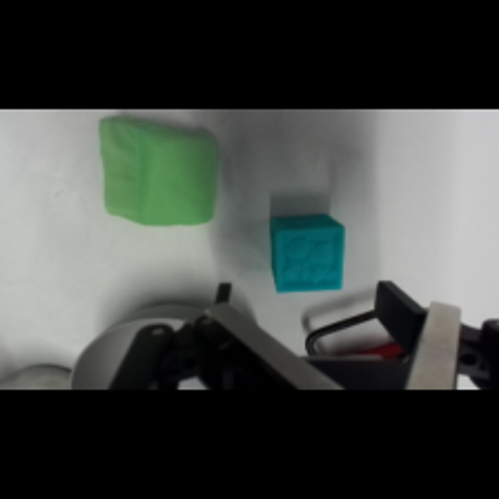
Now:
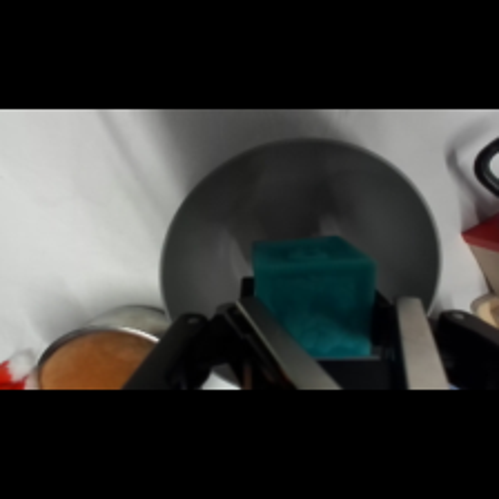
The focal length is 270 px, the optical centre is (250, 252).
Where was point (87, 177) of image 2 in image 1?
[42, 272]
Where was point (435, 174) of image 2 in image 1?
[294, 328]
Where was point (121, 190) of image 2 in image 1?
[66, 286]
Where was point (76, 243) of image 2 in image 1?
[20, 313]
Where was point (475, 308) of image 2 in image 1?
hidden
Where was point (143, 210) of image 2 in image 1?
[80, 303]
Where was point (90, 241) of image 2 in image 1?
[32, 314]
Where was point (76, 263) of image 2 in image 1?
[16, 327]
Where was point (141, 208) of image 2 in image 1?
[79, 301]
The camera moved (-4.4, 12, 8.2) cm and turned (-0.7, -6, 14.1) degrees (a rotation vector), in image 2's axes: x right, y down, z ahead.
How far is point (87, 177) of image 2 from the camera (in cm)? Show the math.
Match in image 1: (42, 272)
Lens distortion: small
With the camera's turn undone = (42, 272) rotated by (0.7, 6, -14.1) degrees = (94, 311)
Disparity in y = 311 - 177 = 134 px
Pixels from centre = 311 - 252 = 59 px
Depth = (focal length × move down - pixels from centre × move ahead) / disparity = (270 × 12 - 59 × 8.2) / 134 = (3240 - 483.8) / 134 = 2756.2 / 134 = 20.6 cm
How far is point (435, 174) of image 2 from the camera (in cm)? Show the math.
Match in image 1: (294, 328)
Lens distortion: small
With the camera's turn undone = (294, 328) rotated by (0.7, 6, -14.1) degrees = (341, 310)
Disparity in y = 310 - 174 = 136 px
Pixels from centre = 310 - 252 = 58 px
Depth = (focal length × move down - pixels from centre × move ahead) / disparity = (270 × 12 - 58 × 8.2) / 136 = (3240 - 475.6) / 136 = 2764.4 / 136 = 20.3 cm
